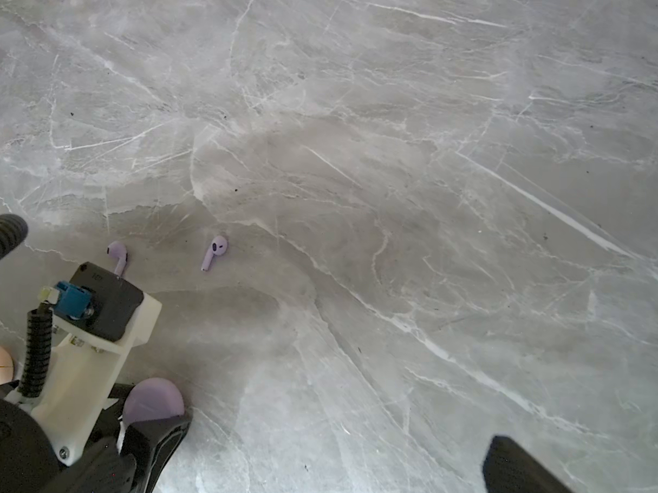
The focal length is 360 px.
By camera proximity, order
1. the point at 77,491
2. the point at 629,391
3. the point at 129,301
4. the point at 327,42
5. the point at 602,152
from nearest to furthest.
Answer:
the point at 77,491
the point at 129,301
the point at 629,391
the point at 602,152
the point at 327,42

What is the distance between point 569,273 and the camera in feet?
0.885

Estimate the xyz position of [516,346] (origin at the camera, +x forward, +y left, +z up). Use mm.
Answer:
(263, -128, -64)

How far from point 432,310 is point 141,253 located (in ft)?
0.850

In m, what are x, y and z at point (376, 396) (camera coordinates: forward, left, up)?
(0.268, -0.033, -0.102)

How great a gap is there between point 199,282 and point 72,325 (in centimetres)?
13.3

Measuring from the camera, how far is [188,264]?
0.317 metres

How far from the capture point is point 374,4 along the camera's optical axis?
0.353 m

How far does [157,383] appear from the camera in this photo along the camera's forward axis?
279 mm

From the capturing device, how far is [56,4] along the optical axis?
43.1 centimetres

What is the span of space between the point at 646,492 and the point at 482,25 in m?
0.334

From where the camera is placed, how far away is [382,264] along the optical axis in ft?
0.955

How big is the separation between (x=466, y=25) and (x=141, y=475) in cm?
39.4

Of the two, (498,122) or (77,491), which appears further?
(498,122)

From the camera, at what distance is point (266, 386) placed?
0.920 feet

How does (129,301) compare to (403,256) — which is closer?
(129,301)

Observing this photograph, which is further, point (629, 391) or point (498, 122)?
point (498, 122)

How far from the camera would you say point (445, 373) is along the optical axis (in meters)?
0.265

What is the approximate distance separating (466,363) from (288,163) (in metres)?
0.206

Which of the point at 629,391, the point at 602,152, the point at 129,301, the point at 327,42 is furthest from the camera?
the point at 327,42

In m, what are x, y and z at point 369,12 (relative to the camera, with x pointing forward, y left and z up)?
(0.352, -0.036, 0.206)

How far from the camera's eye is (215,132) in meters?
0.346

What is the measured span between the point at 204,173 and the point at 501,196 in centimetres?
25.3
